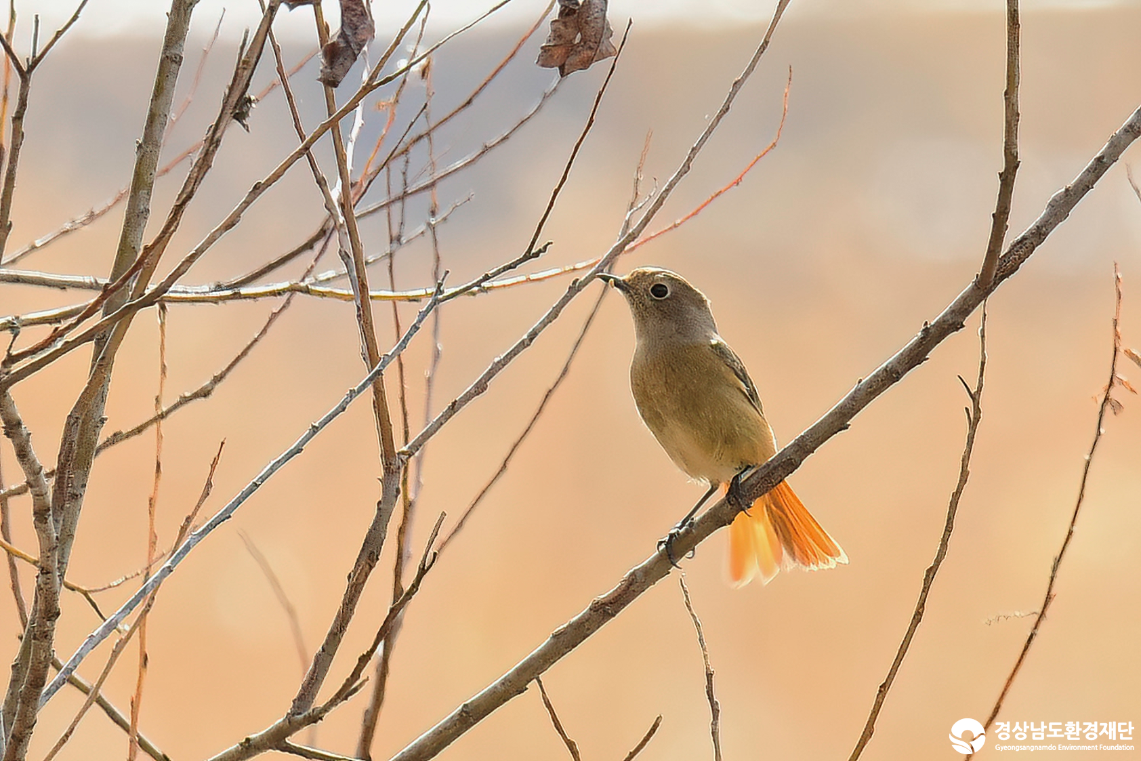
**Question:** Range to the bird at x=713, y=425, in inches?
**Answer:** Around 21.8 inches

